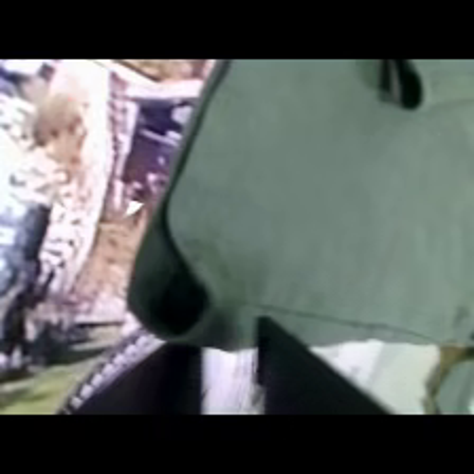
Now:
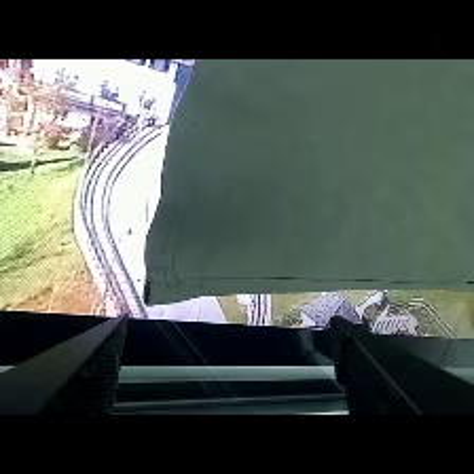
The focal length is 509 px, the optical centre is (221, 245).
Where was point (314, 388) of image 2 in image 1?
out of view
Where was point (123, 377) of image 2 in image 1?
out of view
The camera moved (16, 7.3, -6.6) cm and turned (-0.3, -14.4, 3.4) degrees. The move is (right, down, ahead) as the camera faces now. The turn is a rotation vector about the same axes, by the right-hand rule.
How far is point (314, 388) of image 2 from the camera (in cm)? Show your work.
Same point in image 1: out of view, so can't triangulate
Depth by eye ≈ 43.0 cm
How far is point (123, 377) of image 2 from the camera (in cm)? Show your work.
Same point in image 1: out of view, so can't triangulate
Depth by eye ≈ 33.0 cm
